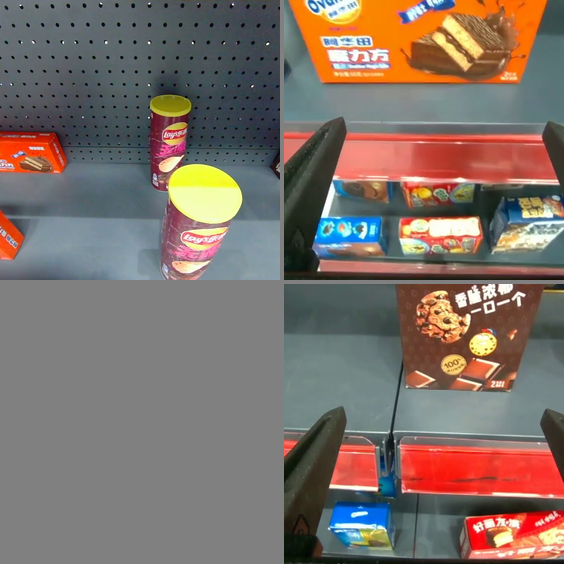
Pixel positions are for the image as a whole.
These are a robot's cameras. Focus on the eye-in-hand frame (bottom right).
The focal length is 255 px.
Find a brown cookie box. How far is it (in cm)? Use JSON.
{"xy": [469, 334], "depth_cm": 18.5}
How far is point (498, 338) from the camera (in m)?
0.186
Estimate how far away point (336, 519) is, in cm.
43.8
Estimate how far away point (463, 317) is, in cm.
17.6
